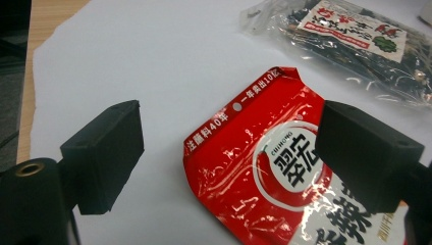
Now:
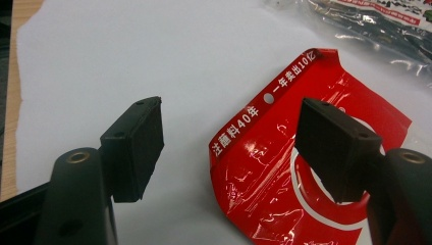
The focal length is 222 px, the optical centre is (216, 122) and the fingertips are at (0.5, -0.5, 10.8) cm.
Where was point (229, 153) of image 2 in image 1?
[202, 149]
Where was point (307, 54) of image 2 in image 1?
[271, 71]
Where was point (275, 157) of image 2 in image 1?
[240, 153]
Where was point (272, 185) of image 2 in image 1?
[237, 175]
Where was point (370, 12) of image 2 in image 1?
[328, 38]
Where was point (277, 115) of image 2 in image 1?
[244, 121]
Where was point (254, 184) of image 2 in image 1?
[221, 174]
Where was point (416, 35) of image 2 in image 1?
[365, 56]
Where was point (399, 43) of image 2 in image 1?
[352, 63]
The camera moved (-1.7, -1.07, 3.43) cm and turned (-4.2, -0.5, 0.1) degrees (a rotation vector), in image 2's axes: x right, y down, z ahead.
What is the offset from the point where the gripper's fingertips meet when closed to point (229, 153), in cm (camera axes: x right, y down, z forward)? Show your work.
Match in image 1: (202, 149)
Lens distortion: small
With the camera's turn undone = (202, 149) rotated by (4.2, 0.5, -0.1) degrees = (204, 133)
Shift in x = 204 - 229 = -25 px
Pixels from centre = 204 - 216 = -12 px
Depth = (focal length × move right - pixels from centre × move ahead) / shift = (222 × (-1.7) - (-12) × 3.43) / (-25) = (-377.4 - (-41.16)) / (-25) = -336.24 / (-25) = 13.4 cm
Right of the camera = (x - centre x) × depth / focal length = (229 - 216) × 13.4 / 222 = 0.8 cm
Down from the camera = (y - centre y) × depth / focal length = (153 - 122) × 13.4 / 222 = 1.9 cm
Offset = (right, down, depth) - fingertips = (0.8, 1.9, 13.4) - (0.5, -0.5, 10.8) = (0.3, 2.4, 2.6) cm
Would closing now pinch that exact spot? no
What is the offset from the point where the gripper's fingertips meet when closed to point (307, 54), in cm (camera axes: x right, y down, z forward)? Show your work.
Match in image 1: (271, 71)
Lens distortion: small
With the camera's turn undone = (271, 71) rotated by (4.2, 0.5, -0.1) degrees = (274, 53)
Shift in x = 274 - 307 = -33 px
Pixels from centre = 274 - 216 = 58 px
Depth = (focal length × move right - pixels from centre × move ahead) / shift = (222 × (-1.7) - 58 × 3.43) / (-33) = (-377.4 - 198.94) / (-33) = -576.34 / (-33) = 17.5 cm
Right of the camera = (x - centre x) × depth / focal length = (307 - 216) × 17.5 / 222 = 7.2 cm
Down from the camera = (y - centre y) × depth / focal length = (54 - 122) × 17.5 / 222 = -5.4 cm
Offset = (right, down, depth) - fingertips = (7.2, -5.4, 17.5) - (0.5, -0.5, 10.8) = (6.7, -4.9, 6.7) cm
Would closing now pinch that exact spot? no
